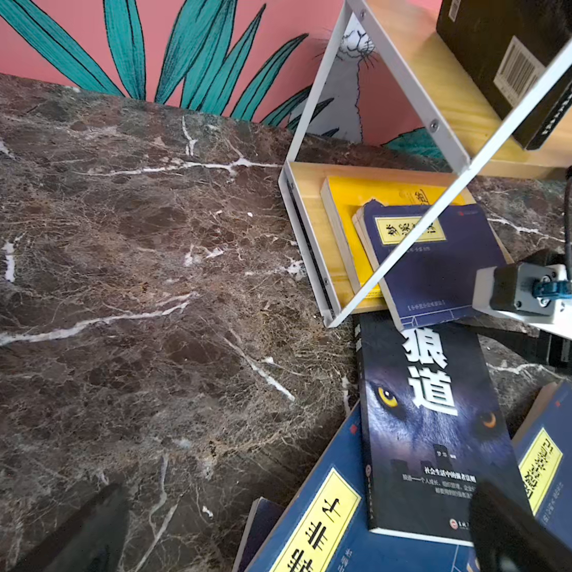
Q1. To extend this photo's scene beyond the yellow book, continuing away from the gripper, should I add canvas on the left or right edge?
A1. Right

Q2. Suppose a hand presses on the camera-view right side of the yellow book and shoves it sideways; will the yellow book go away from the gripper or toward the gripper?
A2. Toward the gripper

